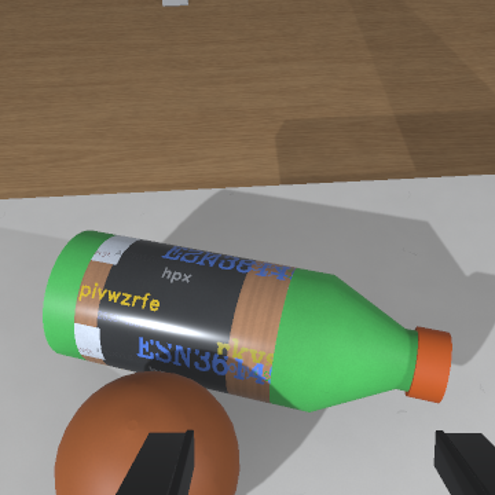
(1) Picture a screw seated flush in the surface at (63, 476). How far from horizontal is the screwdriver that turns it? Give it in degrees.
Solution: 35
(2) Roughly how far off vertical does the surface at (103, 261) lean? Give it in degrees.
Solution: 87
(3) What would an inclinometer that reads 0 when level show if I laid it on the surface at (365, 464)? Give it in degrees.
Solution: 0
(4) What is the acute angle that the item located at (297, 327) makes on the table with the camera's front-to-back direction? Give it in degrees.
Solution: 73
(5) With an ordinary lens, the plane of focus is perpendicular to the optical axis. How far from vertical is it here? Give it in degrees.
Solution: 48
